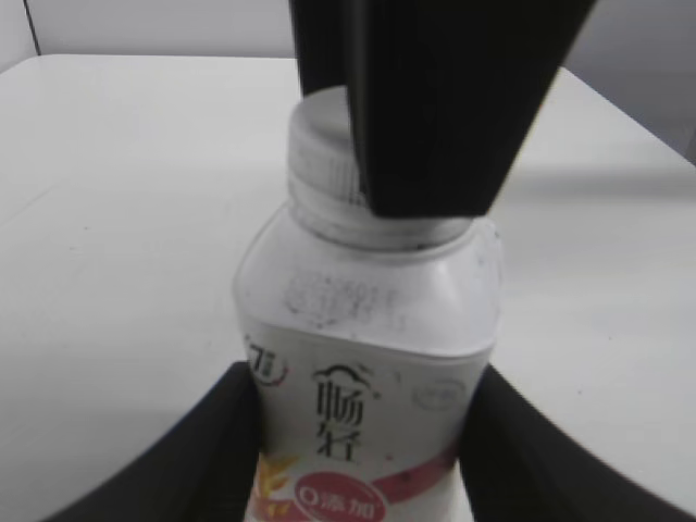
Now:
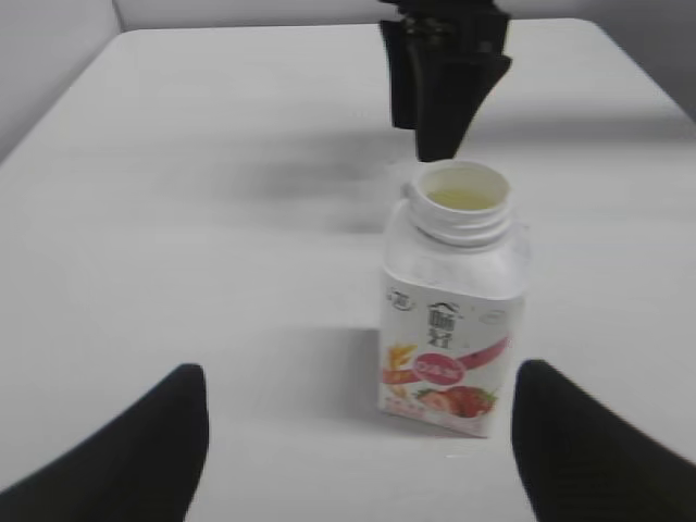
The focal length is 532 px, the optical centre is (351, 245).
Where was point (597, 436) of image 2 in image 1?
on the gripper
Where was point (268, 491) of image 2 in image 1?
out of view
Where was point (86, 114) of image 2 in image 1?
out of view
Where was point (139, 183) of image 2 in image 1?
out of view
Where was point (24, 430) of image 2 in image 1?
out of view
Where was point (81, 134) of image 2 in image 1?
out of view
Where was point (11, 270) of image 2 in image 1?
out of view
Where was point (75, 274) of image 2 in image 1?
out of view
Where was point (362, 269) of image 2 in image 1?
hidden
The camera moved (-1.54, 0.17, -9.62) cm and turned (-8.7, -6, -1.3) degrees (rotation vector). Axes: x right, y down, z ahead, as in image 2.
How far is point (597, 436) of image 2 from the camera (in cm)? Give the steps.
Same point in image 1: it moves with the camera, so can't triangulate
Estimated depth ≈ 8.5 cm
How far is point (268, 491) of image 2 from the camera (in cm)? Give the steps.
Same point in image 1: out of view, so can't triangulate
Estimated depth ≈ 24.0 cm
